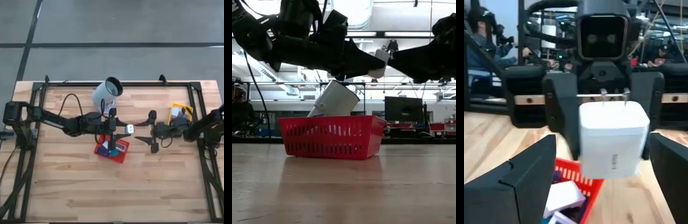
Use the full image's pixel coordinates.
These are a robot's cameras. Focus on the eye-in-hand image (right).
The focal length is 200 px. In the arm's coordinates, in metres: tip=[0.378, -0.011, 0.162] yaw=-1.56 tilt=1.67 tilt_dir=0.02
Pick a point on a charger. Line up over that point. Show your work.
Charger: pixel (612, 140)
Going straight down, the gripper lands at: (607, 144)
Gap right in the image ≈ 0.003 m
Gap up in the image ≈ 0.005 m
Image right, in the arm's axes = (cos(yaw), sin(yaw)) = (cos(-1.56), sin(-1.56)) = (0.011, -1.000)
Image up, in the arm's axes = (-sin(yaw), cos(yaw)) = (1.000, 0.011)
Move = gap right × image right + gap up × image up = 0.003 × (0.011, -1.000) + 0.005 × (1.000, 0.011) = (0.005, -0.003) m
Goal = tip + move = (0.378, -0.011) + (0.005, -0.003) = (0.383, -0.014) m
Length of the move = √(0.005² + (-0.003)²) = 0.006 m
Lined up already (within 0.02 m)? 0.006 < 0.02, so yes
